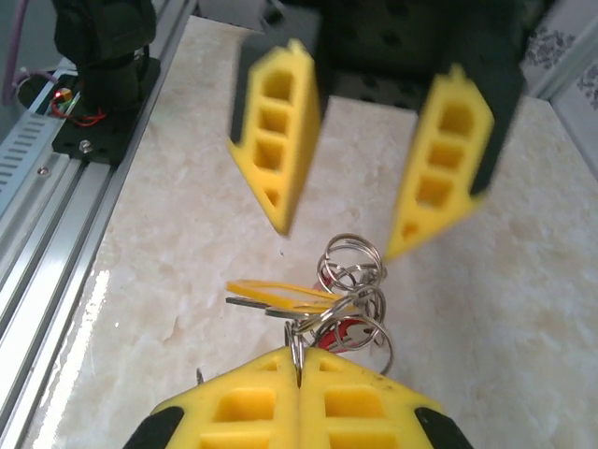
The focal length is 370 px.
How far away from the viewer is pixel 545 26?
0.681 m

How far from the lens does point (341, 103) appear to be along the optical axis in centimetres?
56.5

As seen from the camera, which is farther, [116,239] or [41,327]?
[116,239]

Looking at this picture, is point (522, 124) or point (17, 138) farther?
point (522, 124)

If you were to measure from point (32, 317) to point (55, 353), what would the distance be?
0.038 m

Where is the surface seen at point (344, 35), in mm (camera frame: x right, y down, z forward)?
(17, -72, 135)

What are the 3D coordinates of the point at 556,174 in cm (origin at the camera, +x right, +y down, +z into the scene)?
(41.9, -8.8, 59.2)

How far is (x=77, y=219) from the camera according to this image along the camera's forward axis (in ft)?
1.173

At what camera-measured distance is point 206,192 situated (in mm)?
410

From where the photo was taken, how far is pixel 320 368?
80mm

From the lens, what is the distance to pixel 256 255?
0.379 meters

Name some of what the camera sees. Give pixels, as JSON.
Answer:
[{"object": "thin split ring", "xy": [296, 344]}, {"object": "red tag", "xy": [350, 329]}]

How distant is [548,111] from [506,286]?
1.547 ft

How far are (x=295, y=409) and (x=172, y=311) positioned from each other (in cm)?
29.0

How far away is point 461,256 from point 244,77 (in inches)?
15.51

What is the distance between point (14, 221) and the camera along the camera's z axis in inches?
13.38

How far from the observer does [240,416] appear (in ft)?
0.238
